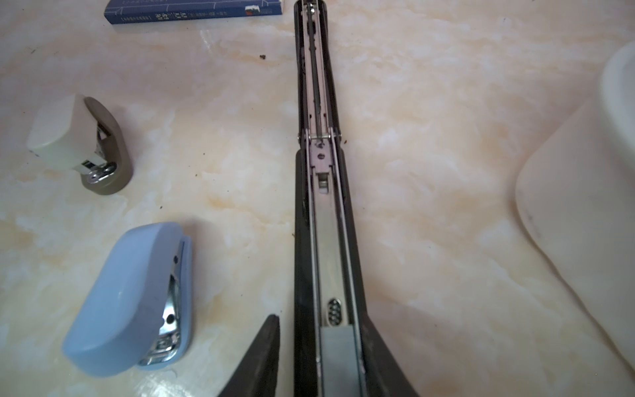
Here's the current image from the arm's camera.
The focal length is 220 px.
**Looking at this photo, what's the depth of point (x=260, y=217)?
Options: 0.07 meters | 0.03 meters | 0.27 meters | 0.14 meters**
0.14 meters

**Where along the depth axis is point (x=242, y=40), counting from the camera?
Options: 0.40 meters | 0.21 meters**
0.21 meters

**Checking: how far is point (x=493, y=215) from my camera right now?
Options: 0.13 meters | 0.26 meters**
0.13 meters

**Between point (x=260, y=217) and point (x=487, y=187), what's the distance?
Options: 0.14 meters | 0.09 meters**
0.14 meters

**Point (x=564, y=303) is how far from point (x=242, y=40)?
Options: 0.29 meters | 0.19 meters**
0.29 meters

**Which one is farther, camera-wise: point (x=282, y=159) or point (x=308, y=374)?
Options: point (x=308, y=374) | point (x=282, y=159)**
point (x=282, y=159)

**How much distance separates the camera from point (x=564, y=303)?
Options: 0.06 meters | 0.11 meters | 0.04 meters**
0.11 meters

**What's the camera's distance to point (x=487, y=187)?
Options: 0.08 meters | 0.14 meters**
0.14 meters

